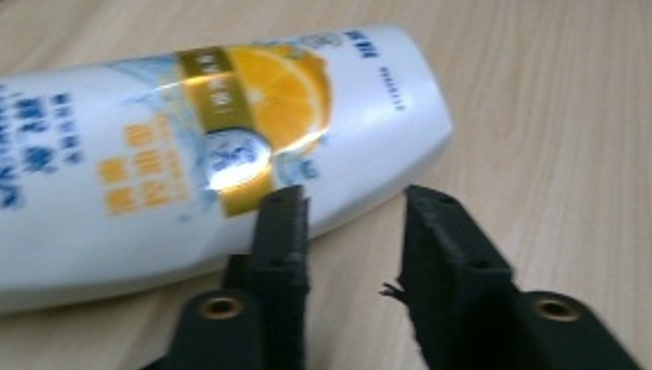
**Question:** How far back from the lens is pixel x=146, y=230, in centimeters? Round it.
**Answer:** Approximately 11 centimeters

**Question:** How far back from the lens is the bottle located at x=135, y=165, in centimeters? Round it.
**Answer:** Approximately 11 centimeters

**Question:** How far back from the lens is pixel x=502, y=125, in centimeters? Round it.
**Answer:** Approximately 19 centimeters

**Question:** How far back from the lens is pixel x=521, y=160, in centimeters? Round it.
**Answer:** Approximately 18 centimeters

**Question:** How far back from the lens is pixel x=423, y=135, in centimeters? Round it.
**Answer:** Approximately 14 centimeters

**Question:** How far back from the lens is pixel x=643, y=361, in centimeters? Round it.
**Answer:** Approximately 15 centimeters

